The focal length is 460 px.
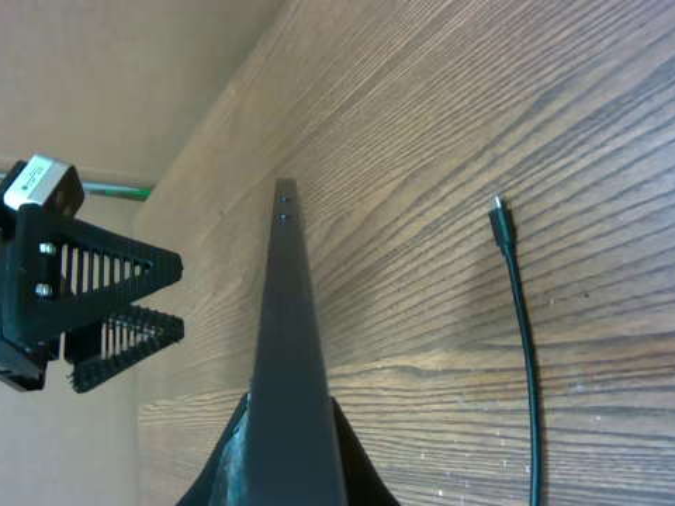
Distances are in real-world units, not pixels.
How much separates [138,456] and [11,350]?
0.712 meters

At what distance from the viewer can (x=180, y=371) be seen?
64.9cm

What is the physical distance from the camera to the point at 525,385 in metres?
0.247

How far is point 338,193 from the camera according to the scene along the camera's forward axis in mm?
382

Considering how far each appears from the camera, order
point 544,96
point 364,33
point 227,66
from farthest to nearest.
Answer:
point 227,66 > point 364,33 > point 544,96

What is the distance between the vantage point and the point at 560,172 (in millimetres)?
239

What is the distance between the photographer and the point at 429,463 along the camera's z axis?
292 millimetres

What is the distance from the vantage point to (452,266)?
0.944 feet

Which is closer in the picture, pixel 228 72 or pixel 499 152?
pixel 499 152

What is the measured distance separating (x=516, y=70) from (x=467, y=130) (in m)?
0.041

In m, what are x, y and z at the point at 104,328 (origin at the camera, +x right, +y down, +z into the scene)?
(-0.161, 0.052, 0.304)

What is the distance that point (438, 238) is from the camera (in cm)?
29.8

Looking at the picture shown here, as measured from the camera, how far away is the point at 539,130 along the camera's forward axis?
0.817 feet

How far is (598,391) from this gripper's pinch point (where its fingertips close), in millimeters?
181

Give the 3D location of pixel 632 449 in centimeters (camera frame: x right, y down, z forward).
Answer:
(12.8, 8.6, 20.8)

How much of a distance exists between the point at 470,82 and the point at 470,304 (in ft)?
0.444

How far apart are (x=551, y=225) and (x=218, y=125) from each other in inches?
18.41

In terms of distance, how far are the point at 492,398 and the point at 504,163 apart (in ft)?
0.433

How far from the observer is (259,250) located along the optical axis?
1.584 feet

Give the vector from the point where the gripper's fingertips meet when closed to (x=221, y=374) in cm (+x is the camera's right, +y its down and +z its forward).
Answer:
(-13.2, 11.2, 44.5)

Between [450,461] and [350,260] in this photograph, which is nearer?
[450,461]

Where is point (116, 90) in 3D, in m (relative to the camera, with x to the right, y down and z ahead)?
(-0.297, -0.218, 0.589)

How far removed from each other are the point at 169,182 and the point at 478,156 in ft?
1.964

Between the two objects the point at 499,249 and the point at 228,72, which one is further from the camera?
the point at 228,72

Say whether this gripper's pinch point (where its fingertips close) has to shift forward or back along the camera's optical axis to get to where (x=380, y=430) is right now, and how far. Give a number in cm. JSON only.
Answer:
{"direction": "back", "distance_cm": 1.9}

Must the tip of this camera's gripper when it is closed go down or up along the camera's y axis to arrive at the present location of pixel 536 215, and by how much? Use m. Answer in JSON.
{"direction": "up", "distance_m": 0.054}

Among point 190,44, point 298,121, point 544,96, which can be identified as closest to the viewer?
point 544,96
